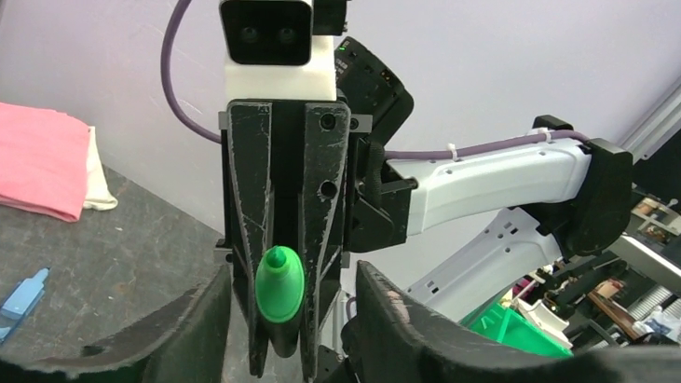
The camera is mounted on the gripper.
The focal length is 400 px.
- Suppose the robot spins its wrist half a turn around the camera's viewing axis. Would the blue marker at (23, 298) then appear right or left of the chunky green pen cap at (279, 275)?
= right
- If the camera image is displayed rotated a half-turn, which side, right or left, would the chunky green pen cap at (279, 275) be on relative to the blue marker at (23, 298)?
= left
